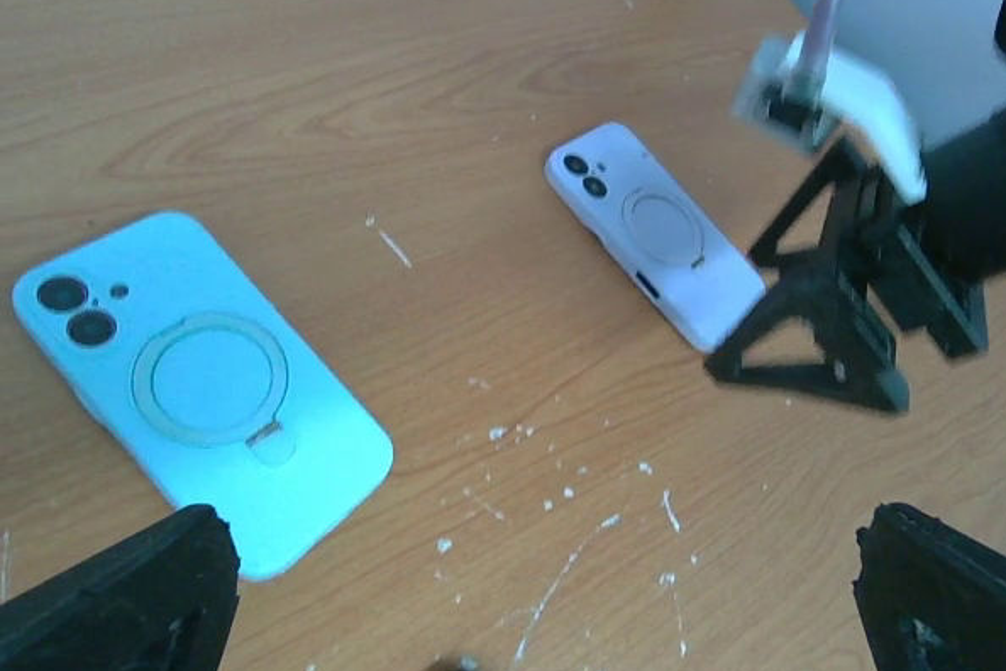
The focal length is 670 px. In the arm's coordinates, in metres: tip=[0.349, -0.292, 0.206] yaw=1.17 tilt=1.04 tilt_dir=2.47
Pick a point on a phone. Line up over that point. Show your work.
Phone: pixel (178, 356)
Spot straight below the gripper: (336, 644)
Error right in the image ~ -0.079 m
Error up in the image ~ 0.098 m
Image right, in the arm's axes = (cos(yaw), sin(yaw)) = (cos(1.17), sin(1.17)) = (0.390, 0.921)
Image up, in the arm's axes = (-sin(yaw), cos(yaw)) = (-0.921, 0.390)
Move = error right * image right + error up * image up = -0.079 * (0.390, 0.921) + 0.098 * (-0.921, 0.390) = (-0.121, -0.035) m
Target = tip + move = (0.349, -0.292) + (-0.121, -0.035) = (0.228, -0.327) m
Distance to move = sqrt((-0.121)**2 + (-0.035)**2) = 0.126 m
Lined up before moving (within 0.02 m)? 0.126 >= 0.02, so no
